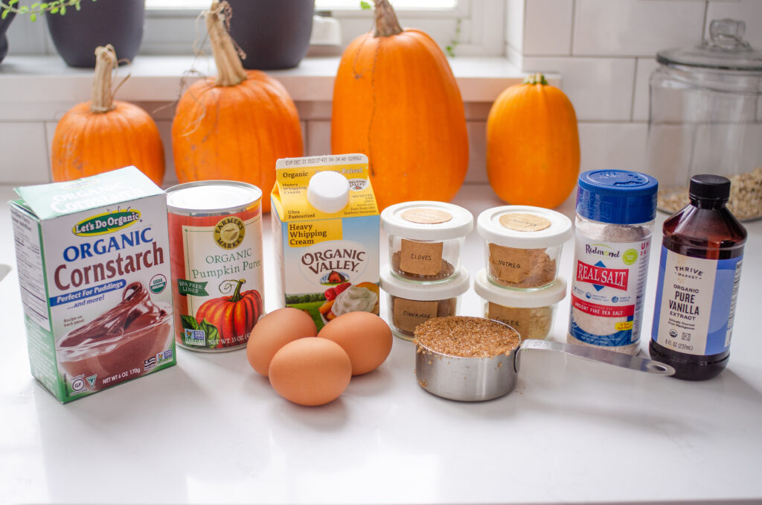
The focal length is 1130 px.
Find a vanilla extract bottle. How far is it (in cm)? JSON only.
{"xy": [699, 283], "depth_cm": 77.9}
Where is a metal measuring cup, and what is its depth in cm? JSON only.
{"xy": [507, 369], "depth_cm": 78.0}
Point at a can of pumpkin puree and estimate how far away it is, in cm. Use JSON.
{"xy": [216, 263], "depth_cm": 82.2}
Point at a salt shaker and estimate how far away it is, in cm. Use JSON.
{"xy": [612, 258], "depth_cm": 80.4}
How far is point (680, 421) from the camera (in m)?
0.76
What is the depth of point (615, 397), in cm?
78.8
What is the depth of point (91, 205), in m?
0.76
